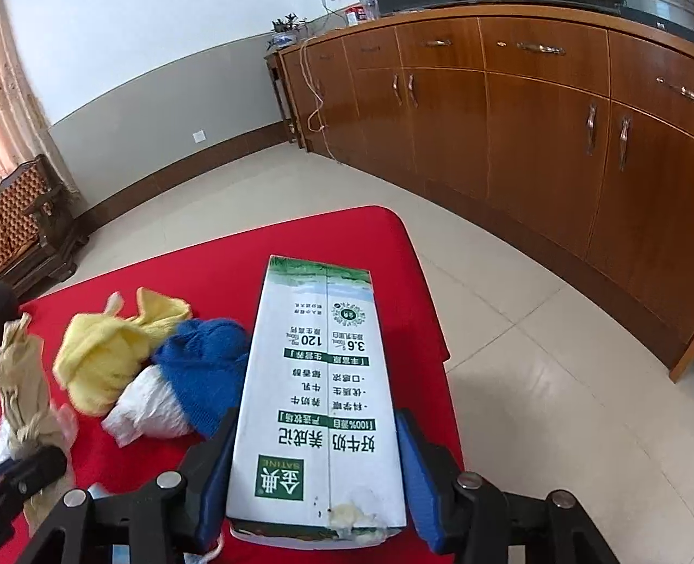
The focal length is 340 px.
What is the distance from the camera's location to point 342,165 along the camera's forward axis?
1813 millimetres

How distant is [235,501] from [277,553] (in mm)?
68

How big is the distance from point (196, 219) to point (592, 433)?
1.84 metres

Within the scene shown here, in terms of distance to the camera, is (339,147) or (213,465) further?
(339,147)

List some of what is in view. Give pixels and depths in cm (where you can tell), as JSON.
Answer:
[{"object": "yellow cloth", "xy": [113, 352], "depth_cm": 17.7}, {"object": "rag", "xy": [23, 394]}]

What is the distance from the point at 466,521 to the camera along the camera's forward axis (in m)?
0.06

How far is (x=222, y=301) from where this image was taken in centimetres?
26.0

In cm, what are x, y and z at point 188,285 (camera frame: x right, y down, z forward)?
(-14.9, 0.0, 29.1)

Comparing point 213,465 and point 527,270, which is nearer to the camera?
point 213,465

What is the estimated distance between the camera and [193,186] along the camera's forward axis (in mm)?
2169

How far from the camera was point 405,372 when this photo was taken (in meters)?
0.18

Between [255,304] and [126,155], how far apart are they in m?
2.52

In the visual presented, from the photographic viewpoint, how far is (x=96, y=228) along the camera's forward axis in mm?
2082

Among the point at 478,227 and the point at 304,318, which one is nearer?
the point at 304,318

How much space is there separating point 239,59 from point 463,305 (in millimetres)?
2363

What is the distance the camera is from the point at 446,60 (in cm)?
83.8

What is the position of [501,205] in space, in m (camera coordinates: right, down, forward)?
(0.489, -0.254, 0.967)

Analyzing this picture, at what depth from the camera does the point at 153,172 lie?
2154mm
